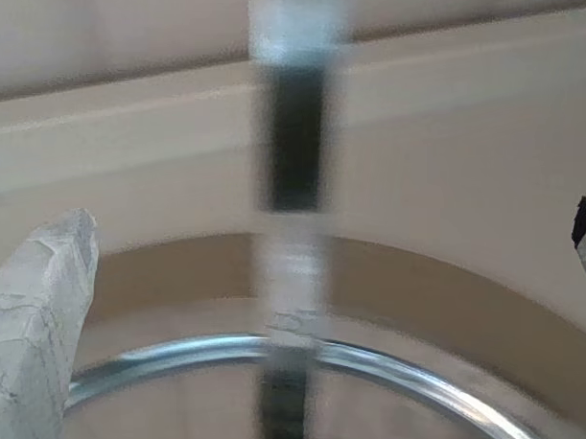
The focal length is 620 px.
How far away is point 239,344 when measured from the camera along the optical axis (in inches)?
7.28

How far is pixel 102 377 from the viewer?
6.96 inches

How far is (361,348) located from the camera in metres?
0.185

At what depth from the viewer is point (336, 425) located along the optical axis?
0.178m

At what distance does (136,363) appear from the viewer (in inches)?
7.07

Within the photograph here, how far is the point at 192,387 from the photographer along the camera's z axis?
0.179m

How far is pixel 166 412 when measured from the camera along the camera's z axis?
0.574ft
